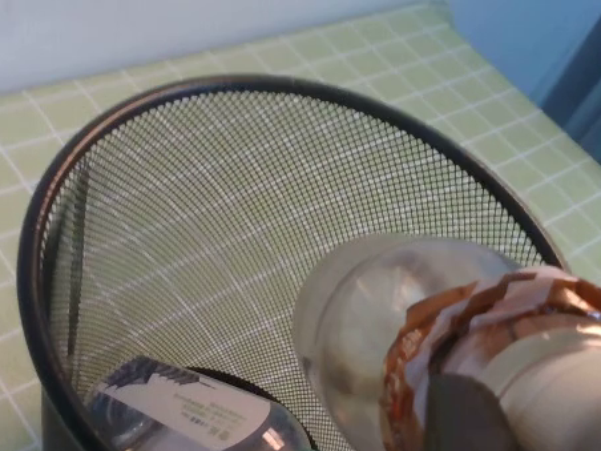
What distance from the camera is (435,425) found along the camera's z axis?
96mm

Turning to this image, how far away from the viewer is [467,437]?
3.51 inches

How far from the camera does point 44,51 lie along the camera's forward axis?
68.9 centimetres

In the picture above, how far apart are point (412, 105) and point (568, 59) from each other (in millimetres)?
498

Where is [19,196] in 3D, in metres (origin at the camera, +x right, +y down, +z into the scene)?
(-0.219, -0.023, 0.627)

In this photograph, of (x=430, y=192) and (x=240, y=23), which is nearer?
(x=430, y=192)

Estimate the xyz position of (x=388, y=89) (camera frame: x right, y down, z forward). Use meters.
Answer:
(0.091, -0.139, 0.834)

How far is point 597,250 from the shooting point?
77.0cm

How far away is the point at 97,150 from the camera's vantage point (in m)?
0.348

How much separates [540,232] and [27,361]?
35.1cm

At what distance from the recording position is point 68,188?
325mm

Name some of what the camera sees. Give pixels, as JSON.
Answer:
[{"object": "small clear bottle", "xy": [403, 335]}]

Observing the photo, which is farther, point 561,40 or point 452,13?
point 561,40

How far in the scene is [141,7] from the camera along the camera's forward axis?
28.31 inches

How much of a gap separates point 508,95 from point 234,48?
0.306m

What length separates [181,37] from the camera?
0.770 m

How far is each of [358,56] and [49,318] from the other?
61.6cm

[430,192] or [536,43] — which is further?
[536,43]
